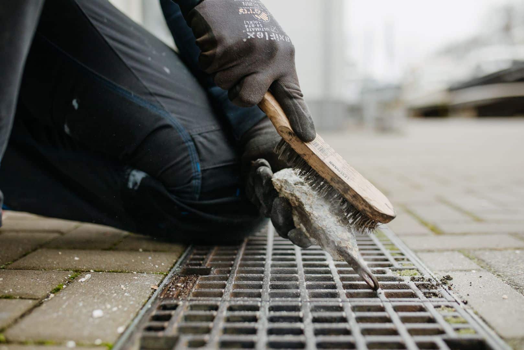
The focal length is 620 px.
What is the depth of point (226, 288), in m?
0.699
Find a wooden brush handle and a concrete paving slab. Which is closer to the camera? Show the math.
Wooden brush handle: at (332, 167), depth ≈ 71.2 cm
Concrete paving slab: at (95, 260), depth ≈ 78.5 cm
Compare the depths: 71.2 < 78.5
Closer to the camera: wooden brush handle
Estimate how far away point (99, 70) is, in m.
0.797
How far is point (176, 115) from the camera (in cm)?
81.7
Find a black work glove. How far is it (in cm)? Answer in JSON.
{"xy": [263, 182], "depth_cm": 76.6}
